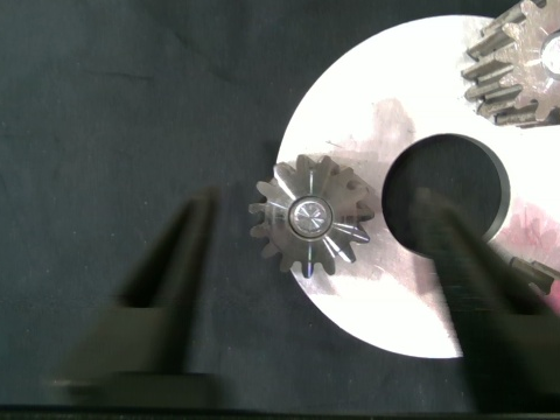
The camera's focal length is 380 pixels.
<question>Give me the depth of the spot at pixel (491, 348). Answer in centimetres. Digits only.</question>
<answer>8.0</answer>
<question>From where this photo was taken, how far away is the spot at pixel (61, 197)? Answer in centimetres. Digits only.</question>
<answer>16.6</answer>
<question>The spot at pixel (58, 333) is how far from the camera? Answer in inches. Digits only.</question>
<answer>7.0</answer>
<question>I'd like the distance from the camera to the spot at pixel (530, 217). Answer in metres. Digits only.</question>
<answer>0.150</answer>
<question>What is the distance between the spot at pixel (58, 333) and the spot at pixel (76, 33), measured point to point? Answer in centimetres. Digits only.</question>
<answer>13.3</answer>
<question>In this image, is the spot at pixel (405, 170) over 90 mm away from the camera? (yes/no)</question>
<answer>Yes.</answer>
